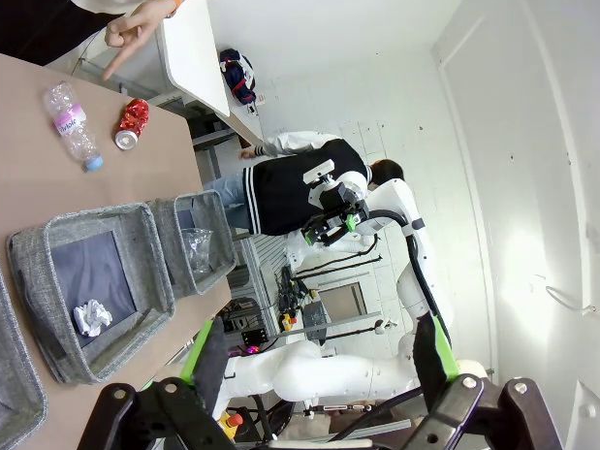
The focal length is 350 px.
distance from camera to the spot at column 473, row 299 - 3.47 m
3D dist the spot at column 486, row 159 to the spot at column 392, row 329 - 1.97 m
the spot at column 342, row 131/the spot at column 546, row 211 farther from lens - the spot at column 342, row 131
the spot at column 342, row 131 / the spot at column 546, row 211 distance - 2.02 m
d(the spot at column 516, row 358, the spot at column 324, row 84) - 3.32 m
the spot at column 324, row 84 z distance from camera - 3.28 m
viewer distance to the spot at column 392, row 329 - 3.53 m
